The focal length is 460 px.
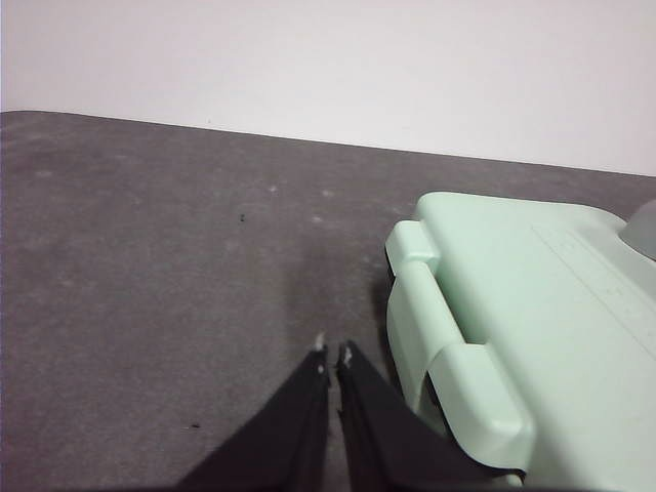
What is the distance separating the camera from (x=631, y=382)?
0.641 ft

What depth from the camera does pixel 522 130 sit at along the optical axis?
0.739 m

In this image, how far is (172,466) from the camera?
230 mm

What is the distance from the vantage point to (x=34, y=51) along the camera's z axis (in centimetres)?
60.8

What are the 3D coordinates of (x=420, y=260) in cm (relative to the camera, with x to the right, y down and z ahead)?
(5.2, 0.9, 28.6)

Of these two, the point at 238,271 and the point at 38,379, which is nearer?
the point at 38,379

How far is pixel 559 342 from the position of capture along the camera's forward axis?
213 mm

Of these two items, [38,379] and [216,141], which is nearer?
[38,379]

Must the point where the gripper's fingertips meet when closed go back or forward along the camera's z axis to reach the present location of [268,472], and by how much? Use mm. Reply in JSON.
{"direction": "back", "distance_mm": 54}

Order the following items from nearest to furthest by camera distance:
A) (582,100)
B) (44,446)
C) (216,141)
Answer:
(44,446), (216,141), (582,100)

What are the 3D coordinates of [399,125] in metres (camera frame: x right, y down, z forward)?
(0.097, -0.186, 0.714)

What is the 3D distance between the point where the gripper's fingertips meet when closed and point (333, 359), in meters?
0.191

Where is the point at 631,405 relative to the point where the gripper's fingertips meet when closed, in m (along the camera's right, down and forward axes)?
(0.116, 0.033, 0.061)

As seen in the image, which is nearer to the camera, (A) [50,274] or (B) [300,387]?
(B) [300,387]

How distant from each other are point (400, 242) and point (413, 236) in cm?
1.0

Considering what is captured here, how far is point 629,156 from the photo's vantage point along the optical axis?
0.783 meters

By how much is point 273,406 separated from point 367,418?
1.8 cm

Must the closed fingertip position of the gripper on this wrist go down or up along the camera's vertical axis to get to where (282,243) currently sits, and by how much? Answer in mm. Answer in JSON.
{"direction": "up", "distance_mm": 33}

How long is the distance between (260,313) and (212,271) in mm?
64

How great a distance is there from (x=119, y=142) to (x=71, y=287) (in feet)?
1.019

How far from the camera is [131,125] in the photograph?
65.3cm

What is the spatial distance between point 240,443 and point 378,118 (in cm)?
67.3

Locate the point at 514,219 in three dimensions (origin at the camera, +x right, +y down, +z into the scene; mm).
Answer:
(125, -19, 327)

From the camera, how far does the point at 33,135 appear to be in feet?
1.860

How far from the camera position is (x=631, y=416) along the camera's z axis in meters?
0.179

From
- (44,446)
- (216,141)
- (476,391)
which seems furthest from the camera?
(216,141)
